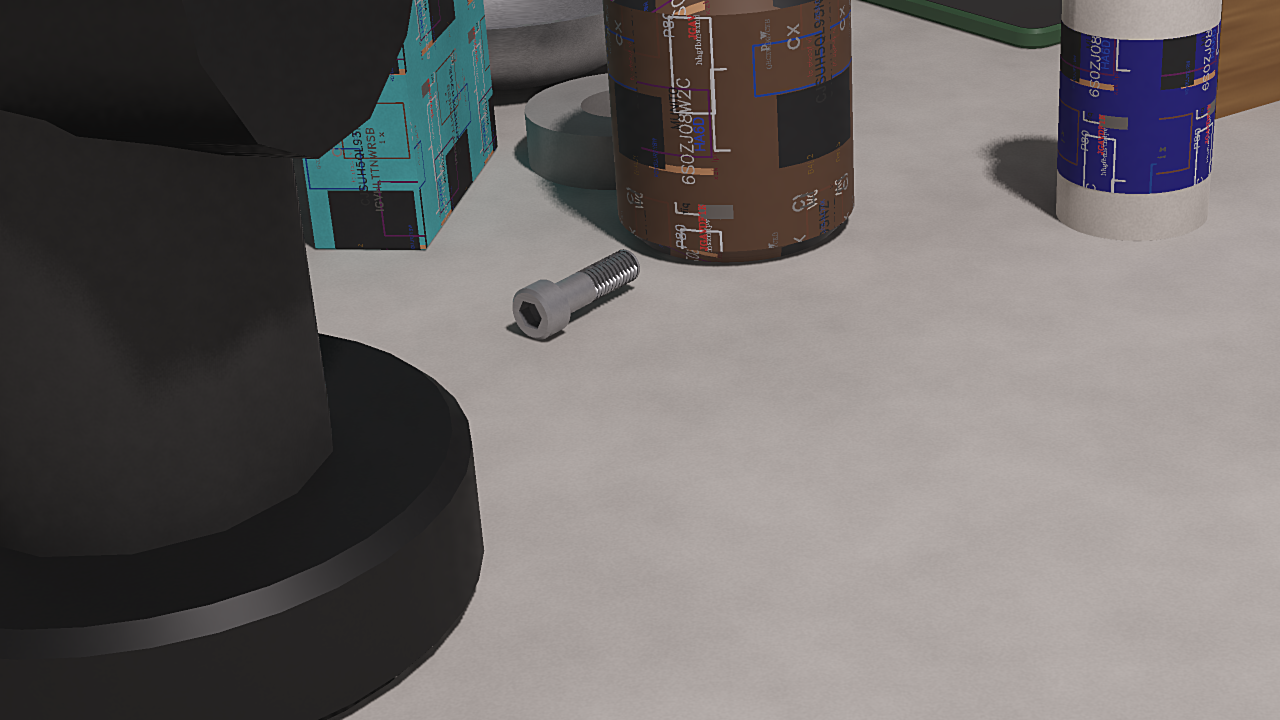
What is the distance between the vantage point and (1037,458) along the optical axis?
0.479 meters

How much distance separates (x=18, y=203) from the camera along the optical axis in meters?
0.363

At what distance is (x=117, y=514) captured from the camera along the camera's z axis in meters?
0.391

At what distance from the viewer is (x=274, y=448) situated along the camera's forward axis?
1.331ft

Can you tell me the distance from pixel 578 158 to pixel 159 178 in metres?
0.304

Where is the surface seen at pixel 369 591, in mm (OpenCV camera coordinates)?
(-54, 46, 393)

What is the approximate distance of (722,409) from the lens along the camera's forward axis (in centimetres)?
51.3

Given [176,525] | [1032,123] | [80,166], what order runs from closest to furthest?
[80,166] → [176,525] → [1032,123]

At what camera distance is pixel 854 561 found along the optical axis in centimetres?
44.1

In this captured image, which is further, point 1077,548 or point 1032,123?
point 1032,123

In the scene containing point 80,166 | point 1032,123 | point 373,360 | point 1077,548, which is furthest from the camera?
point 1032,123

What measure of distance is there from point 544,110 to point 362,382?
244 millimetres

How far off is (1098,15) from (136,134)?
0.317 meters

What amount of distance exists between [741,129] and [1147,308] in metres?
0.126

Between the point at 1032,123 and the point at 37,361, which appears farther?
the point at 1032,123

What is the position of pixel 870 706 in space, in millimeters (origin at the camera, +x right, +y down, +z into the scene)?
(46, 69, 392)

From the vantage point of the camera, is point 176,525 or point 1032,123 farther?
point 1032,123

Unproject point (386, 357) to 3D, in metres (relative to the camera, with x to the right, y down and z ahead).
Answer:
(-0.060, -0.001, 0.471)

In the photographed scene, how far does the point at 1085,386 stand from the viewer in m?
0.511

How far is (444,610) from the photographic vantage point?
417 millimetres

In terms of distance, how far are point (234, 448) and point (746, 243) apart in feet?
0.757

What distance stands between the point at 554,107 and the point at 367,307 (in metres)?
0.133

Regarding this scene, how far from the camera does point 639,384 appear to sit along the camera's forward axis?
0.529 meters
